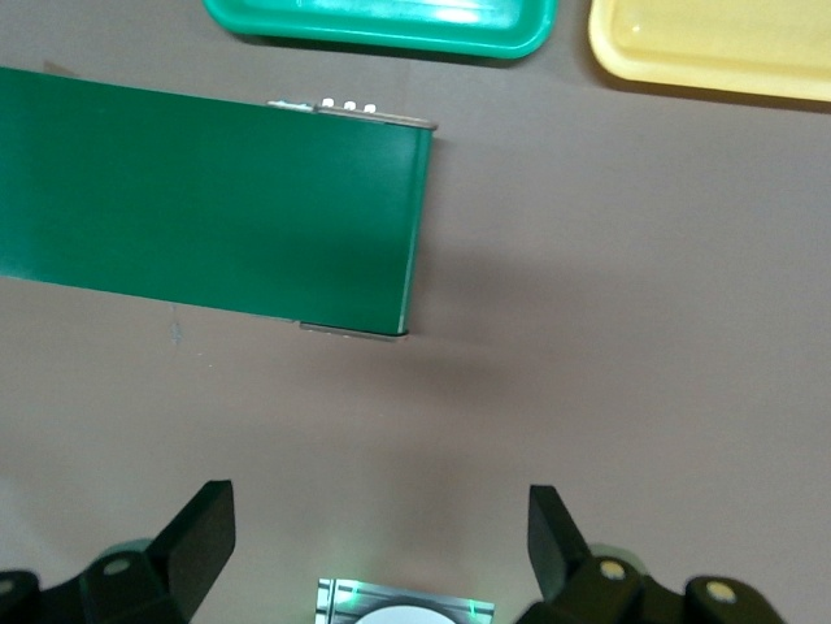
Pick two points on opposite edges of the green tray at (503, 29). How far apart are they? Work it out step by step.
Physical size ≈ 23.1 cm
Edge pixels: (229, 29), (549, 29)
Apparent size = 549 - 229 = 320 px
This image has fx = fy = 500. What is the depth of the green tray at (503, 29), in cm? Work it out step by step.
Distance = focal length * physical size / apparent size = 500 * 23.1 / 320 = 36.1 cm
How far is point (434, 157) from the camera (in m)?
0.405
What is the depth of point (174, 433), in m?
0.503
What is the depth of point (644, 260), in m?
0.421
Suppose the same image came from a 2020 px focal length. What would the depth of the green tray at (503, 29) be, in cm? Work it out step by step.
Distance = focal length * physical size / apparent size = 2020 * 23.1 / 320 = 145.8 cm
